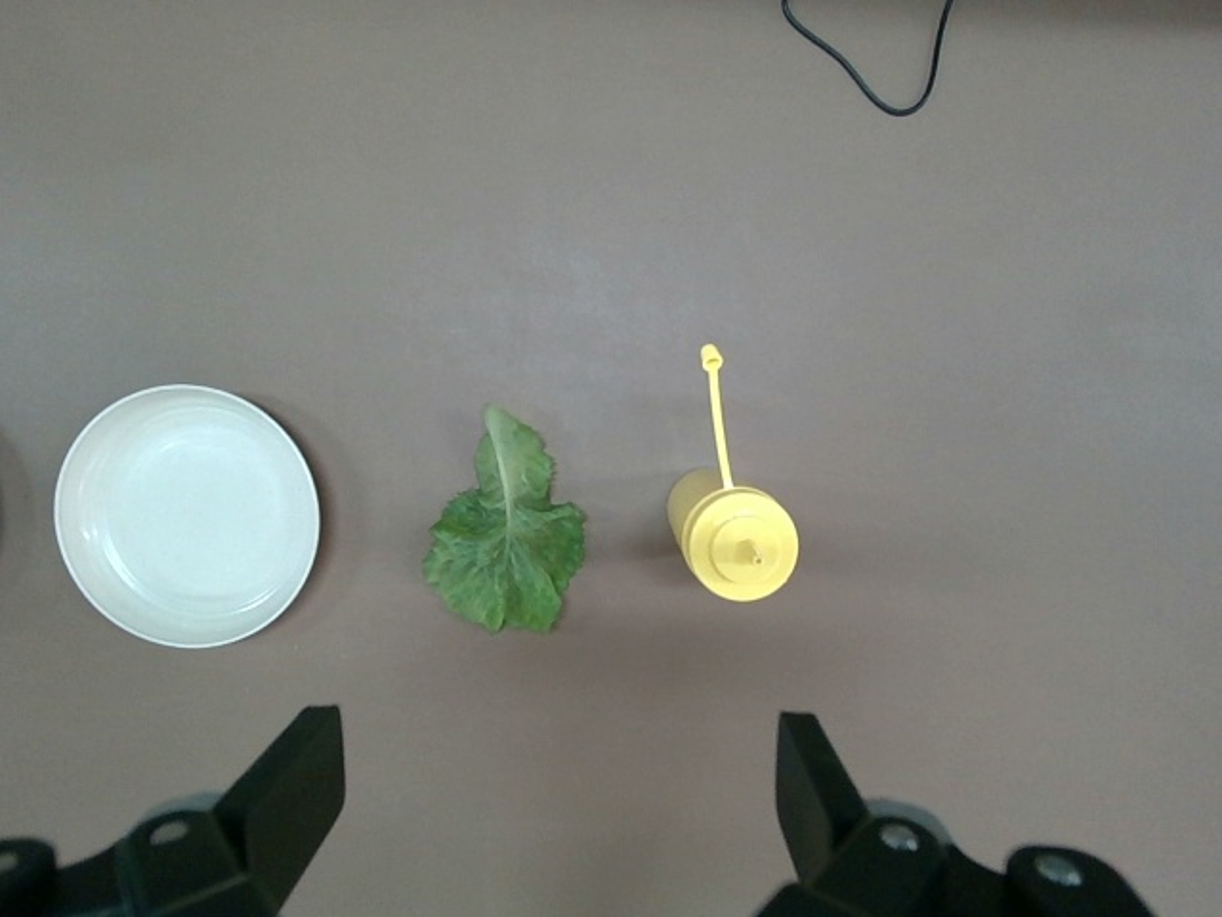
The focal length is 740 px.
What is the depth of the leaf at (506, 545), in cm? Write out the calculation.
Physical size ≈ 14.0 cm
Endpoints: (472, 620), (548, 455)
Size in the image = √((548 - 472)² + (620 - 455)²) = 182 px
Distance = focal length × physical size / size in the image = 740 × 14.0 / 182 = 56.9 cm
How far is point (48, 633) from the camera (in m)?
0.579
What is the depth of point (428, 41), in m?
0.548
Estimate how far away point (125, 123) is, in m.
0.551
